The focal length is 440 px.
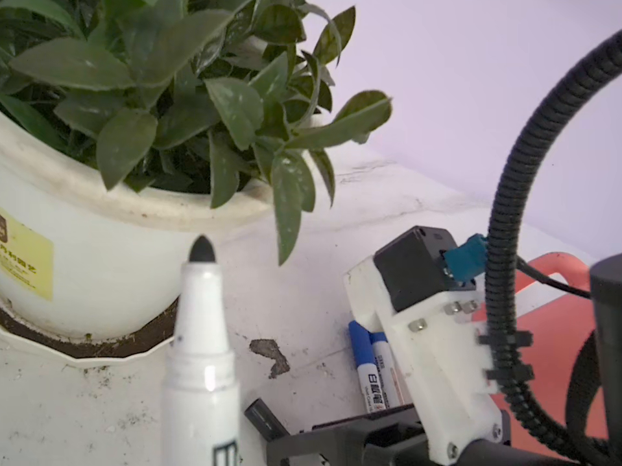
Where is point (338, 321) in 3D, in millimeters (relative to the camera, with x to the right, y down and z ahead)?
(19, 67, 356)

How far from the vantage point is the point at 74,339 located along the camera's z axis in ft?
0.720

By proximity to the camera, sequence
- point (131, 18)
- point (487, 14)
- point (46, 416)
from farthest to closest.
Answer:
point (487, 14)
point (46, 416)
point (131, 18)

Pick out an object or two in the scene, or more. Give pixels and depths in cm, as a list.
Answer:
- uncapped pen (200,372): 6.6 cm

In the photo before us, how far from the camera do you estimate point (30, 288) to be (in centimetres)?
18.4

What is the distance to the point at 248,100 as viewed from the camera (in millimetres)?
117

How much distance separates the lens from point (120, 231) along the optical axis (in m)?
0.150

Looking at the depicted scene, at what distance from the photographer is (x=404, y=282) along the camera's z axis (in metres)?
0.210

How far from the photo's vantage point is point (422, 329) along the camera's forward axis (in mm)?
208

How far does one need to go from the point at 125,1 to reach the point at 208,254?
7.7 centimetres

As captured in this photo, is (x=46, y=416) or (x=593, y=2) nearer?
(x=46, y=416)

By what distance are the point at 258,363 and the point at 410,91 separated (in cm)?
32.1

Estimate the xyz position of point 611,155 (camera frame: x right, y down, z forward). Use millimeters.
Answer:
(315, -72, 585)

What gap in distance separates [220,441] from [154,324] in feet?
0.671

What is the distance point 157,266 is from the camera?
184 mm

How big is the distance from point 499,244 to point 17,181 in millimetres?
176

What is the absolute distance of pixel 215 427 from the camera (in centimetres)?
6.5

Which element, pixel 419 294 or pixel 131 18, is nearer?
pixel 131 18
